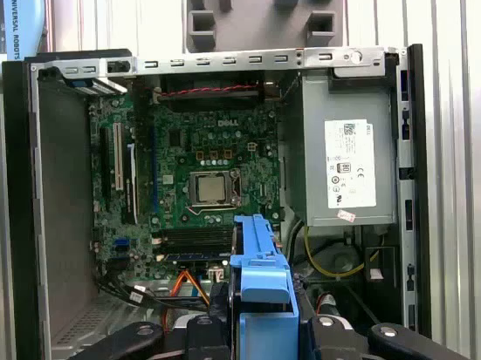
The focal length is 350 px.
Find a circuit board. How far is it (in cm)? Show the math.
Position in the image: (172, 172)
Opposite edges: (93, 188), (278, 182)
Size in the image = sqrt((278 - 93)^2 + (188 - 182)^2) = 185 px
Physical size ≈ 24.1 cm
Distance from the camera = focal length * physical size / size in the image = 350 * 24.1 / 185 = 45.6 cm
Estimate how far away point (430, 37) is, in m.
0.459
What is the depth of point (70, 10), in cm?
46.1
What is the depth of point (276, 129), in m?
0.449
